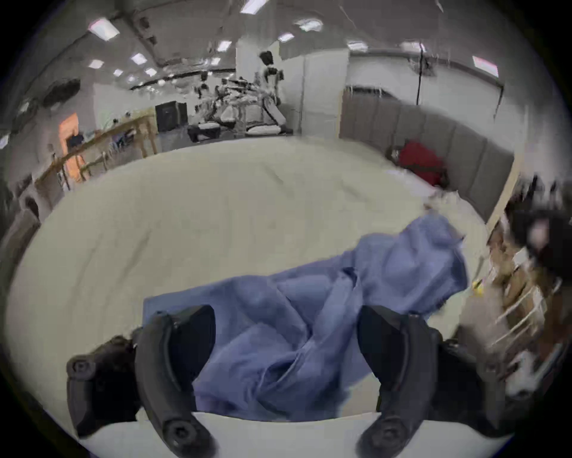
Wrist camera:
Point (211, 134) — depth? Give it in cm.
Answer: 292.4cm
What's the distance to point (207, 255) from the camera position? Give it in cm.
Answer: 21.7cm
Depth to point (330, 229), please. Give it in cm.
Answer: 28.2cm
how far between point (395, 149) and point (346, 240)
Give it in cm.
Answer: 76.3cm
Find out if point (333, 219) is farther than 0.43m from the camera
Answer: no
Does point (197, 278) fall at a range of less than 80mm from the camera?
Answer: no
